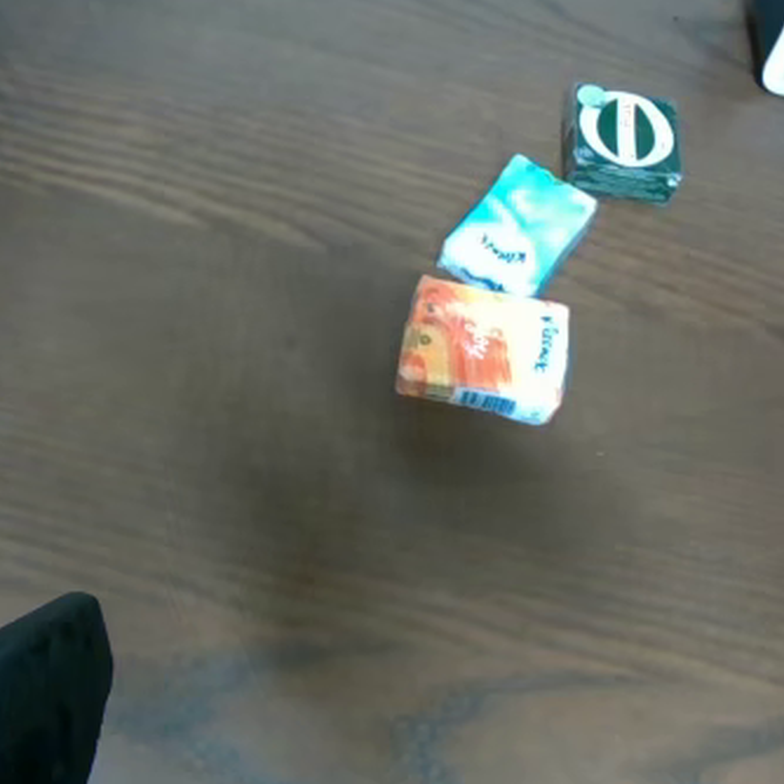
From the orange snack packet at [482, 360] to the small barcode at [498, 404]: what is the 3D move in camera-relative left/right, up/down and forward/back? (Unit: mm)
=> right 8, down 20, forward 5
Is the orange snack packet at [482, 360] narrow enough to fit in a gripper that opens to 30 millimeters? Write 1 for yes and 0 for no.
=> 0
